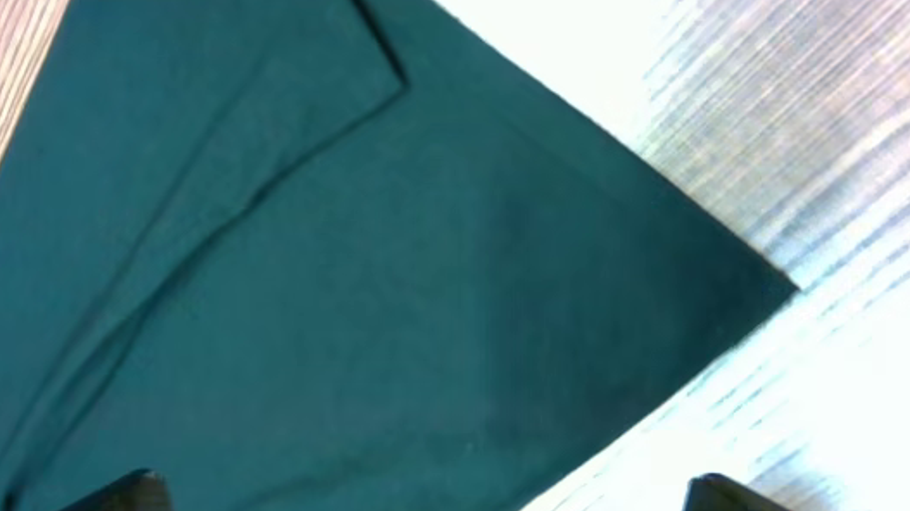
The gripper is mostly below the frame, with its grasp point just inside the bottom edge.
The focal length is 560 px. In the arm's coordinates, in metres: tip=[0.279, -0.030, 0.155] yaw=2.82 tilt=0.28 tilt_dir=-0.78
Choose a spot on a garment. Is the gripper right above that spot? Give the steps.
Garment: at (335, 290)
Where the gripper would land: (520, 267)
Error right in the image ≈ -0.089 m
Error up in the image ≈ -0.019 m
Image right, in the arm's axes = (cos(yaw), sin(yaw)) = (cos(2.82), sin(2.82)) = (-0.949, 0.316)
Image up, in the arm's axes = (-sin(yaw), cos(yaw)) = (-0.316, -0.949)
Move = error right × image right + error up × image up = -0.089 × (-0.949, 0.316) + (-0.019) × (-0.316, -0.949) = (0.090, -0.010) m
Target = tip + move = (0.279, -0.030) + (0.090, -0.010) = (0.369, -0.040) m
Length of the move = √(0.090² + (-0.010)²) = 0.091 m
Lined up (within 0.02 m)? 0.091 ≥ 0.02, so no
